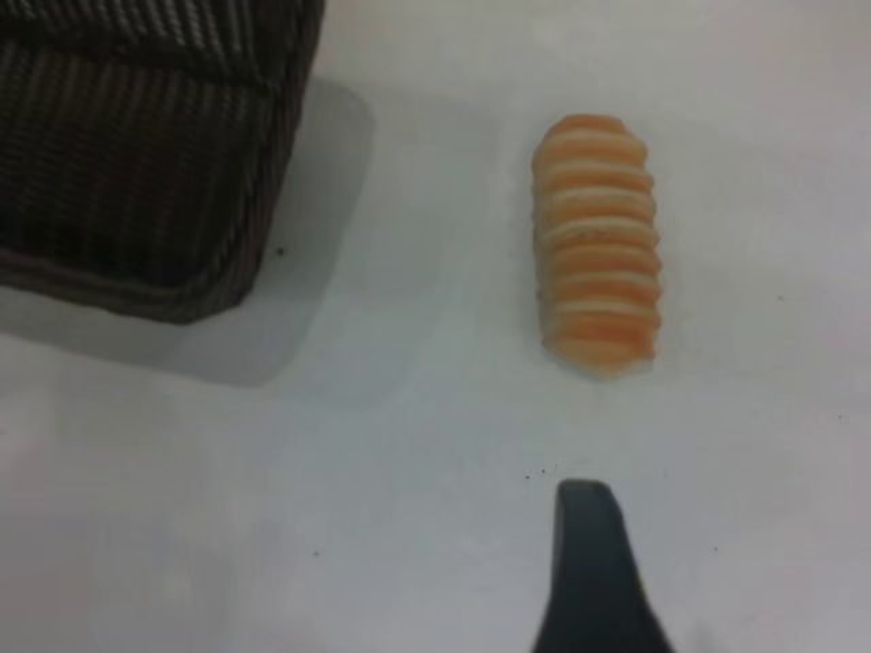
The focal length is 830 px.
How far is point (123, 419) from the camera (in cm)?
45.2
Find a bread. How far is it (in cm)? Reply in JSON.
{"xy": [596, 261], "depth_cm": 41.7}
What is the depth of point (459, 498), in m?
0.420
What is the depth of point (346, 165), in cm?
50.3
